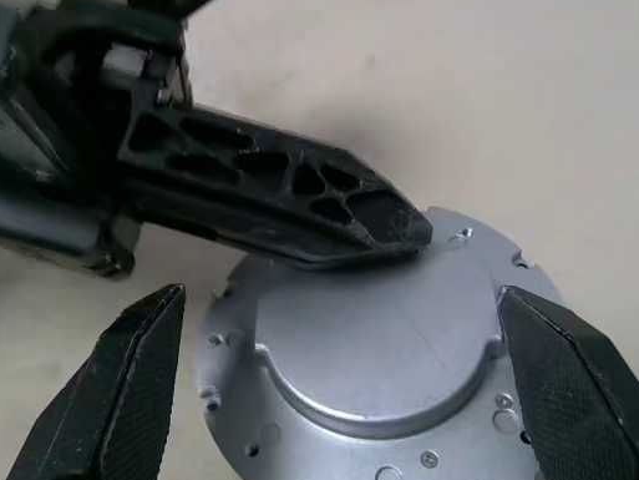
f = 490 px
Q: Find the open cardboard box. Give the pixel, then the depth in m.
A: Not in frame.
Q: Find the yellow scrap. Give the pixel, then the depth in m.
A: No yellow scrap in view.
